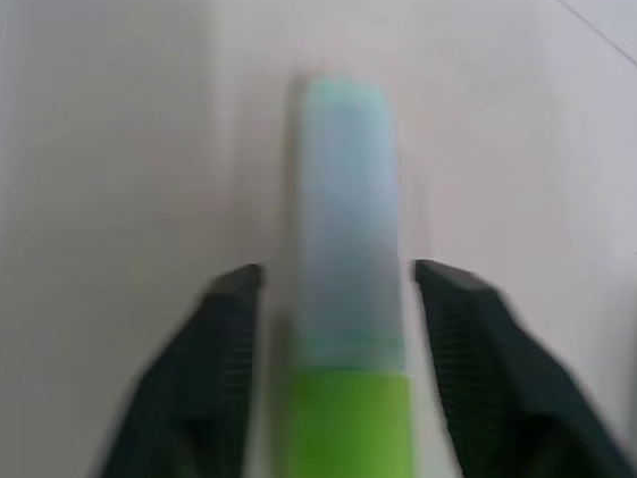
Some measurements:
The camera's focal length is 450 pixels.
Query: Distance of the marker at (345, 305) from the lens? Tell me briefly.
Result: 3.8 in or so.
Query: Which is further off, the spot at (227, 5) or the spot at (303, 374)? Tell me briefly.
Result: the spot at (227, 5)
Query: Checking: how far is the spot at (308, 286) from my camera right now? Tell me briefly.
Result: Estimated at 3.9 in.
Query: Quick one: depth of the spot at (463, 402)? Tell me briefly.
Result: It's 2.9 in away.
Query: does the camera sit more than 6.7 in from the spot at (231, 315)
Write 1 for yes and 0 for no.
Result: 0
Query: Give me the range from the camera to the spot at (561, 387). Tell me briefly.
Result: About 2.4 in from the camera.
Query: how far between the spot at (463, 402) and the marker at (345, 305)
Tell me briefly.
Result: My estimate is 1.3 in.
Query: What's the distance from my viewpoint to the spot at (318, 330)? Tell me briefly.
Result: Estimated at 3.8 in.
